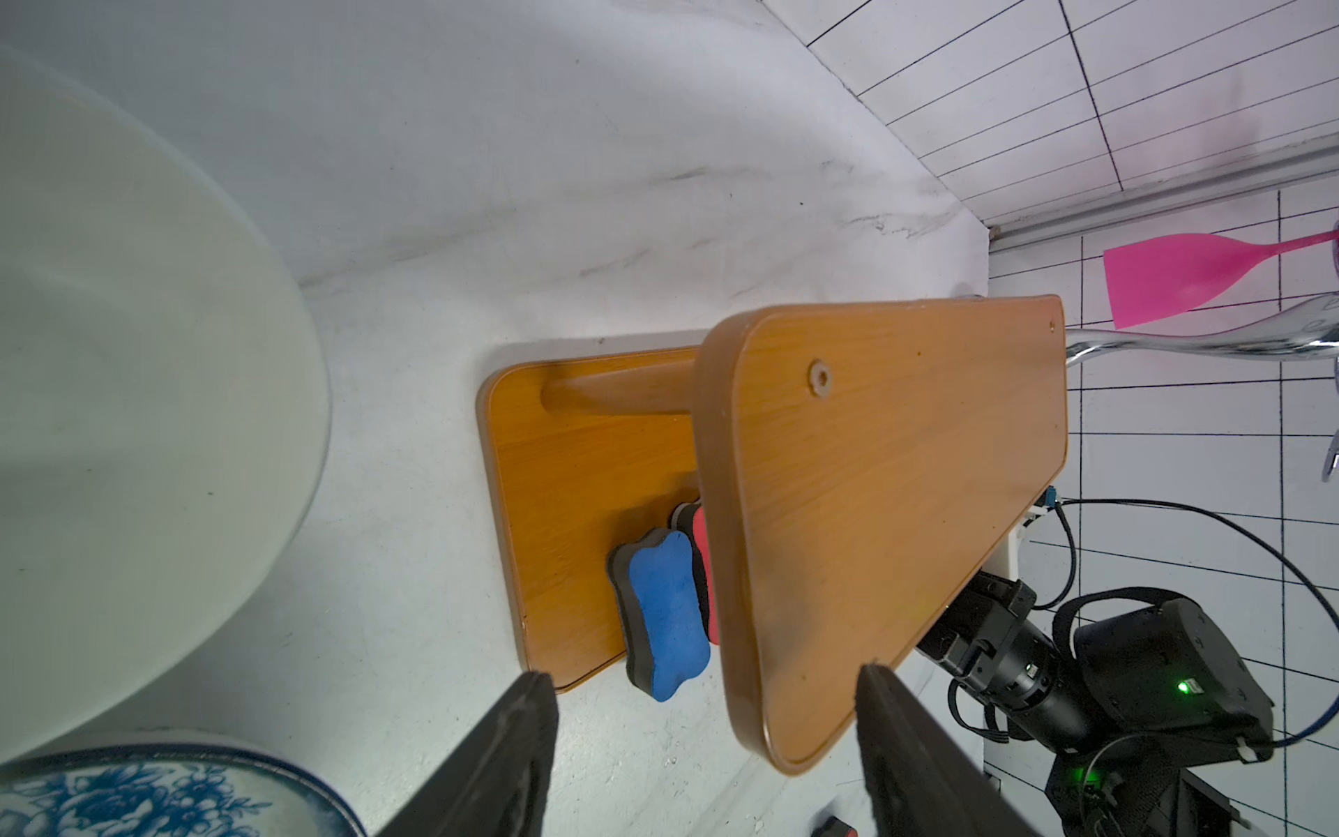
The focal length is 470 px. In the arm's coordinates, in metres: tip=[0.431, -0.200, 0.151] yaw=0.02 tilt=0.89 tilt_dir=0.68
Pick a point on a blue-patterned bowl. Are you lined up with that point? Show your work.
Blue-patterned bowl: at (141, 789)
Spot straight below the gripper: (462, 564)
Gap right in the picture ≈ -0.083 m
Gap up in the picture ≈ -0.037 m
Picture right, in the arm's axes = (cos(yaw), sin(yaw)) = (cos(0.02), sin(0.02)) = (1.000, 0.020)
Picture up, in the arm's axes = (-sin(yaw), cos(yaw)) = (-0.020, 1.000)
Move = gap right * picture right + gap up * picture up = -0.083 * (1.000, 0.020) + (-0.037) * (-0.020, 1.000) = (-0.082, -0.039) m
Goal = tip + move = (0.431, -0.200) + (-0.082, -0.039) = (0.349, -0.239) m
Length of the move = sqrt((-0.082)^2 + (-0.039)^2) = 0.091 m
Lined up (within 0.02 m)? 0.091 >= 0.02, so no
